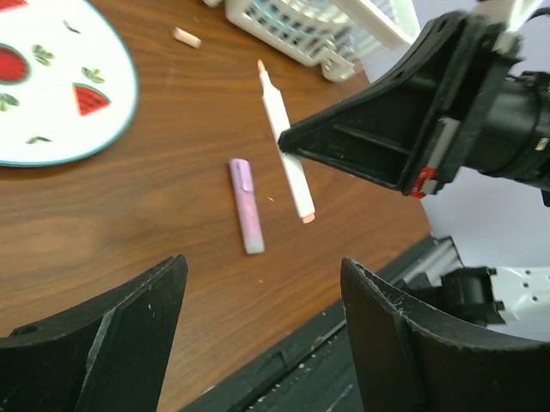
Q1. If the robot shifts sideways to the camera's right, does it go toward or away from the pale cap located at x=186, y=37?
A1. Away from.

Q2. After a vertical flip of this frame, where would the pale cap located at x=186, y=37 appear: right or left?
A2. Left.

